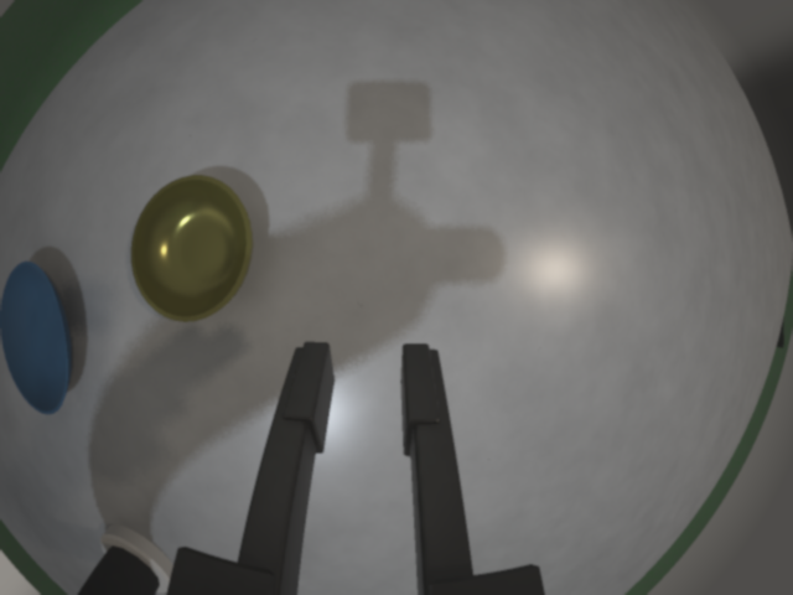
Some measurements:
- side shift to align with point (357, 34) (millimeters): left 17
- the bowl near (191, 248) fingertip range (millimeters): 151
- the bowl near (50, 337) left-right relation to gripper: left
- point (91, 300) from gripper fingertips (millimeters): 234
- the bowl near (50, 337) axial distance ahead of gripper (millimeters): 41
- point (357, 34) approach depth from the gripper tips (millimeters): 191
